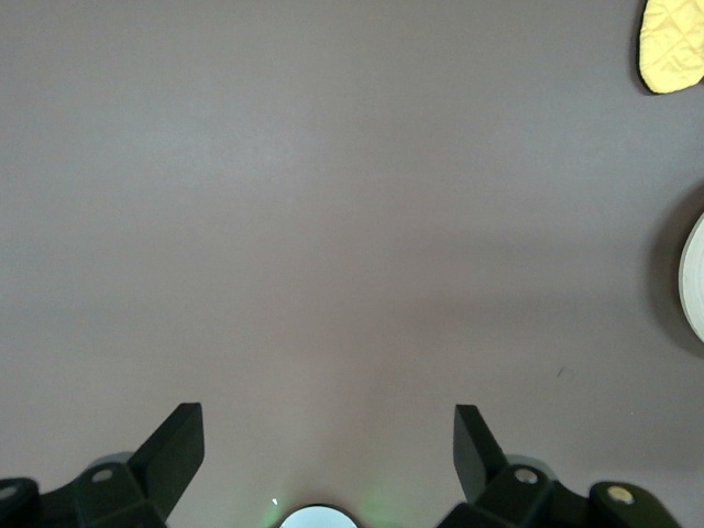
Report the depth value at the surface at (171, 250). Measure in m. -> 0.646 m.
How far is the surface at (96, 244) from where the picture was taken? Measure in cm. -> Its depth is about 64.7 cm.
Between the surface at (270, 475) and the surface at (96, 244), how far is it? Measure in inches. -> 18.3 in
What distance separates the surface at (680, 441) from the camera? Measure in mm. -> Its depth is about 685 mm.
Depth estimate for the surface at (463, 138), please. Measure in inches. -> Somewhere near 23.9 in.
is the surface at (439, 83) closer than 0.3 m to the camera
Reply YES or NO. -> NO
